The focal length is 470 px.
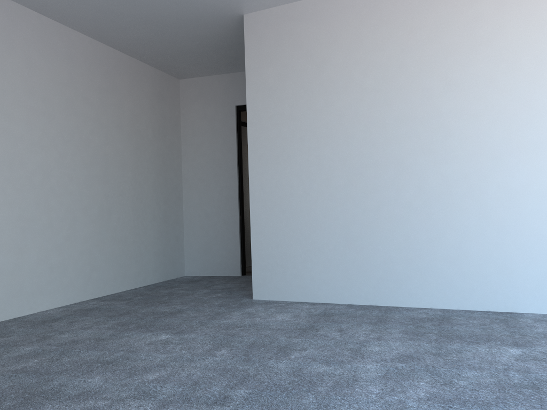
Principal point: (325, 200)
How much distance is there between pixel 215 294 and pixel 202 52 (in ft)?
8.46

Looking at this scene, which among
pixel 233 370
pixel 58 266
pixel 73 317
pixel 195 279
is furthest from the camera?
pixel 195 279

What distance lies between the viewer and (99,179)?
4558 millimetres

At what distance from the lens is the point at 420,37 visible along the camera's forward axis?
3.49 meters

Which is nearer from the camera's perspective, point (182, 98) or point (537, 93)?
point (537, 93)

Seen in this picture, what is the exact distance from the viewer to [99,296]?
177 inches

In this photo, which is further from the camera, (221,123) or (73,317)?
(221,123)

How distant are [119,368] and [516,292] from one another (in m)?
2.48

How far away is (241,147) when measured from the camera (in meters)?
5.82

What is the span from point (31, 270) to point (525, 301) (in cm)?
378

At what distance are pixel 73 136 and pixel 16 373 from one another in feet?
8.48

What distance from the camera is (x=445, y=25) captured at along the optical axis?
11.2 ft

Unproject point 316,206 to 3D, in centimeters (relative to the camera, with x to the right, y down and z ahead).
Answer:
(-7, 5, 383)

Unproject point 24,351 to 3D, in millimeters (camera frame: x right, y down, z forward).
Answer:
(-1701, 856, 2660)

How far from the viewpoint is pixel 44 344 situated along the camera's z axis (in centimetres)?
281

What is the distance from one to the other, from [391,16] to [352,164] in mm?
1163

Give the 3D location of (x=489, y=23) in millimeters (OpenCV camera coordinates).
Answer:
(1152, -1236, 3288)

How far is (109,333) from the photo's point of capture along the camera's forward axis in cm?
302

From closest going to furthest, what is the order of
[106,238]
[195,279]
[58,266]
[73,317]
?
[73,317] → [58,266] → [106,238] → [195,279]

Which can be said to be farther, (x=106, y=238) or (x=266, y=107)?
(x=106, y=238)

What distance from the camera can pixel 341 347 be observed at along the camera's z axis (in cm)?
251

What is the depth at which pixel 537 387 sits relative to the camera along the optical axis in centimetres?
186

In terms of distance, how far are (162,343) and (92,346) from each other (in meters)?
0.40
